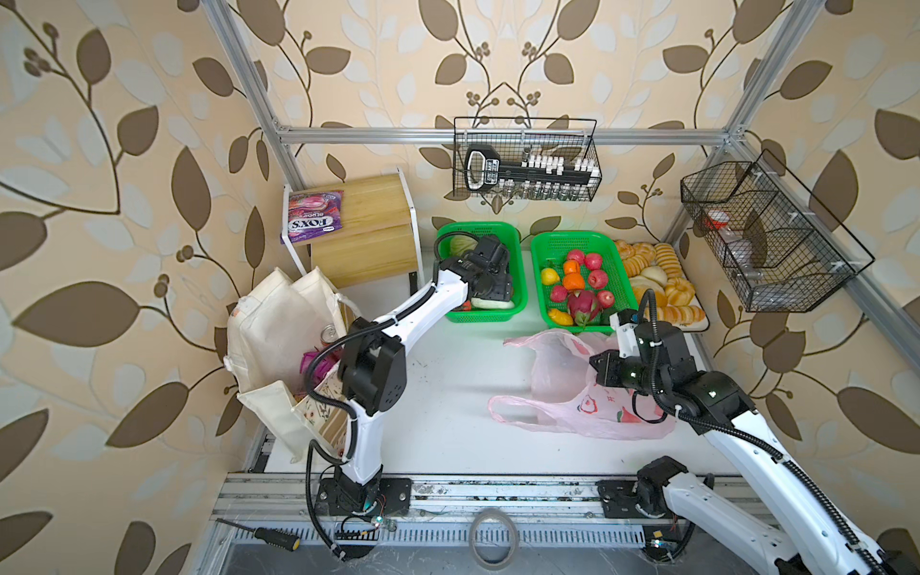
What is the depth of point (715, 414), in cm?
47.0
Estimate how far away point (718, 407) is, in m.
0.478
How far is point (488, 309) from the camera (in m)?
1.034
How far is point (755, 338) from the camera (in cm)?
87.8
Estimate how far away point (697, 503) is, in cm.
57.8
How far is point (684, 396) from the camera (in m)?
0.502
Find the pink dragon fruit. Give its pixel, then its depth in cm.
(583, 305), 96.7 cm
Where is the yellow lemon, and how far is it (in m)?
(549, 276), 1.091 m
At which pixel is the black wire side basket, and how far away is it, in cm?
(782, 251), 73.8 cm
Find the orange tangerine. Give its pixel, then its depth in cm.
(573, 281), 106.2 cm
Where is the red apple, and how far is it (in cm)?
(598, 280), 106.8 cm
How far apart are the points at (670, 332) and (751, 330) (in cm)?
53.2
